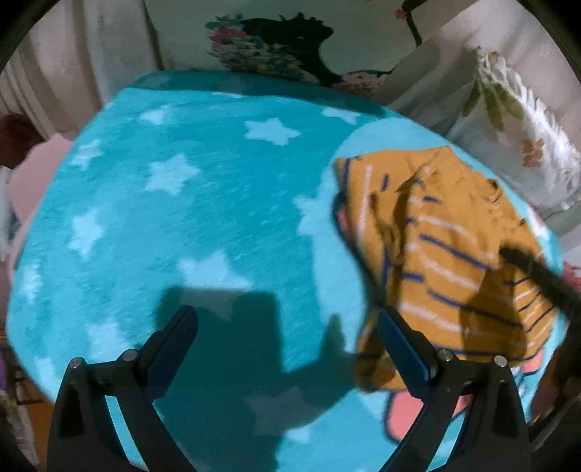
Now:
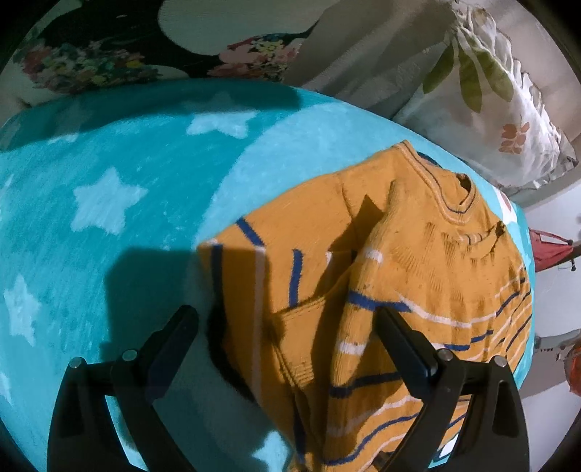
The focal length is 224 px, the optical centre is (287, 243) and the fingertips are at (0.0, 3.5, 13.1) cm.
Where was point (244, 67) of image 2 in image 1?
[353, 87]
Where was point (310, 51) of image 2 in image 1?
[390, 83]
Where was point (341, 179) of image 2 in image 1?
[408, 154]
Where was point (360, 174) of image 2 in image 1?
[419, 154]
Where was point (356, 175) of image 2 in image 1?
[416, 155]
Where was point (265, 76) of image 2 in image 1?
[363, 95]
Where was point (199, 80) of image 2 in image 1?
[325, 88]
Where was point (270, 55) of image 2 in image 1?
[368, 82]
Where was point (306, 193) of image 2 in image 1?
[389, 154]
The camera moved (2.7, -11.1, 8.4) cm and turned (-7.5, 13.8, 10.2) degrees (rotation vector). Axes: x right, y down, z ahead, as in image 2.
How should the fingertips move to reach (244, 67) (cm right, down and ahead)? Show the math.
Same point in image 1: (353, 87)
Lens distortion: too large to triangulate
Estimated depth ≈ 14.1 cm
Right of the camera ≈ -3.5 cm
Down from the camera ≈ -14.5 cm
Offset = (right, down, depth) - fingertips = (-3.5, -14.5, 14.1) - (0.0, 3.5, 13.1) = (-3.5, -18.0, 1.0) cm
Would the fingertips close on that exact spot? no
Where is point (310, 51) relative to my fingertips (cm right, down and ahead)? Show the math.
Same point in image 1: (390, 83)
Lens distortion: too large to triangulate
Estimated depth ≈ 18.0 cm
Right of the camera ≈ 2.6 cm
Down from the camera ≈ -21.4 cm
Offset = (right, down, depth) - fingertips = (2.6, -21.4, 18.0) - (0.0, 3.5, 13.1) = (2.6, -24.9, 4.9) cm
Would the fingertips close on that exact spot? no
